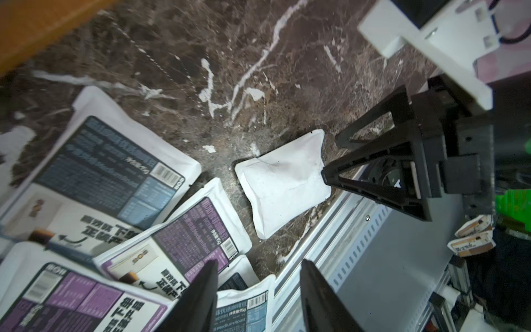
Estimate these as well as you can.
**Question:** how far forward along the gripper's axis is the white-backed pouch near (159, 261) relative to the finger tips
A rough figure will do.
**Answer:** Estimated 5 cm.

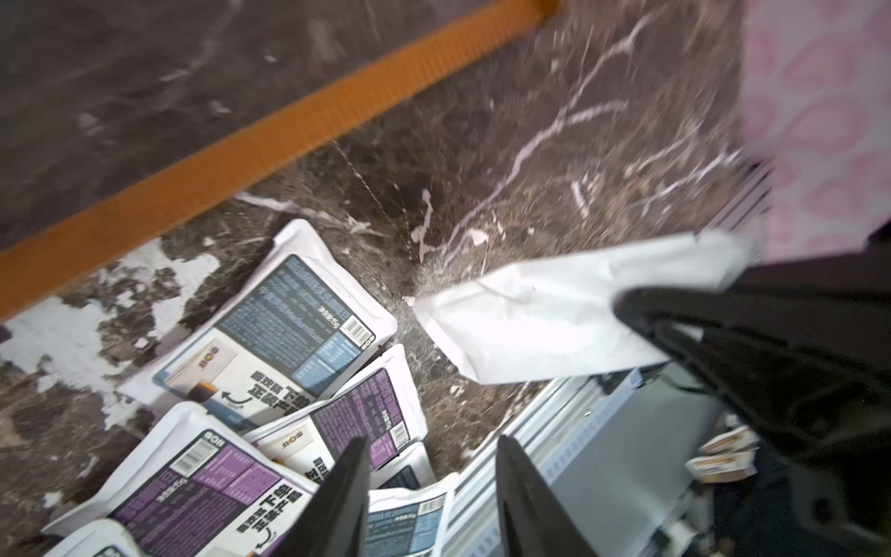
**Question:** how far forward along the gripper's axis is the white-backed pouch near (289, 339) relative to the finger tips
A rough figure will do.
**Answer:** Estimated 9 cm.

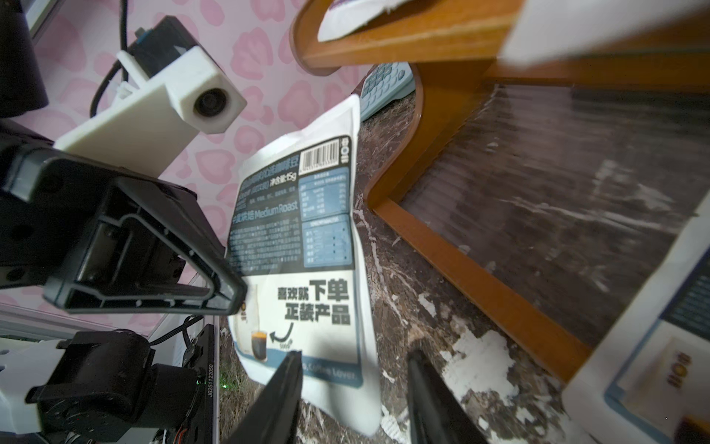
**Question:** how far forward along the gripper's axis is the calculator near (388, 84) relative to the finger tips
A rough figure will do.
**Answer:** Estimated 36 cm.

